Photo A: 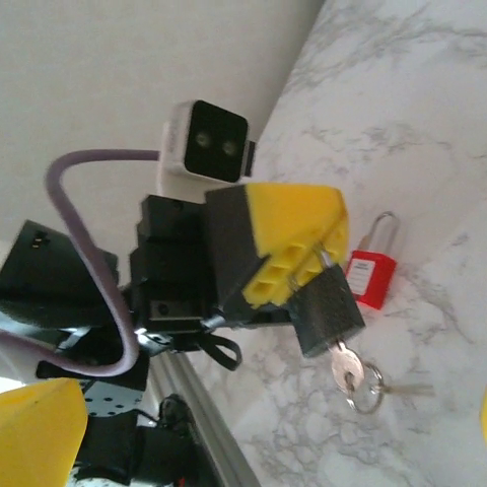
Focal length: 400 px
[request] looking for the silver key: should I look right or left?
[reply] right
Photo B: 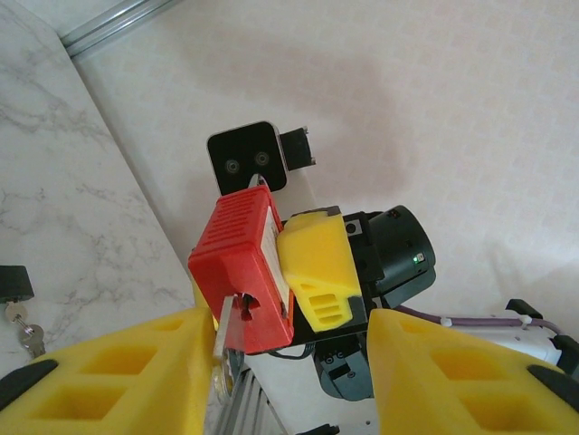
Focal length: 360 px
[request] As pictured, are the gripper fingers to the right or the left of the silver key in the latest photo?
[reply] right
